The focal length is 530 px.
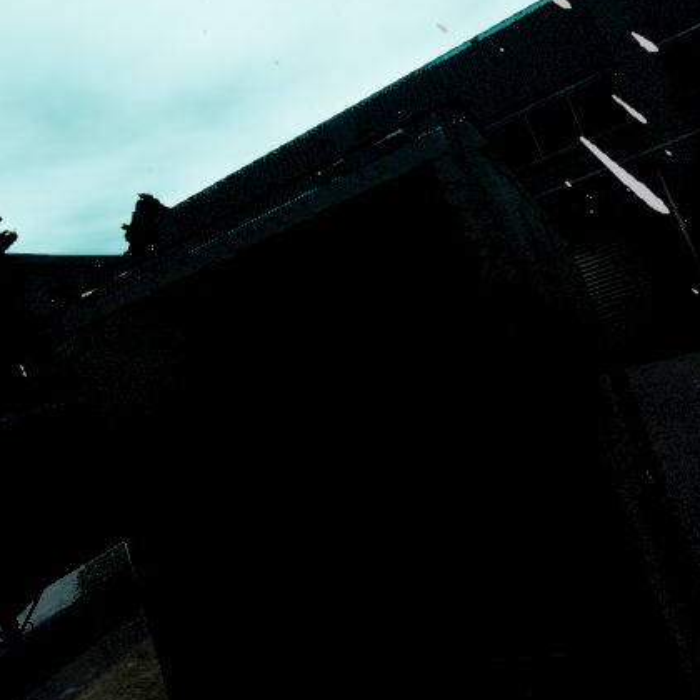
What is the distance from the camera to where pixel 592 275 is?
15083mm

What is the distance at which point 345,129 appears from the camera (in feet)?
54.6

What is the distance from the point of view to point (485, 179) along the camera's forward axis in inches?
78.3

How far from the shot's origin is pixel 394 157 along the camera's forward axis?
2.03m

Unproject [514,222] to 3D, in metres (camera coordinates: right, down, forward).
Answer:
(0.70, -0.57, 2.29)

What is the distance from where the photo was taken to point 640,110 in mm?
13509

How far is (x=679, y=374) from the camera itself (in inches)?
487

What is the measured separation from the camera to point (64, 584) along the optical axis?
1213cm

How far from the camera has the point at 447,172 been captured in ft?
6.45

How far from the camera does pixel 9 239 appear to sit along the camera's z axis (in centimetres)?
2187

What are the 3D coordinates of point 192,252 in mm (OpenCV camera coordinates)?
(-758, -491, 2478)

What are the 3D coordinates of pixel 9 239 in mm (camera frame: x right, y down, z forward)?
(-14825, -4984, 21872)
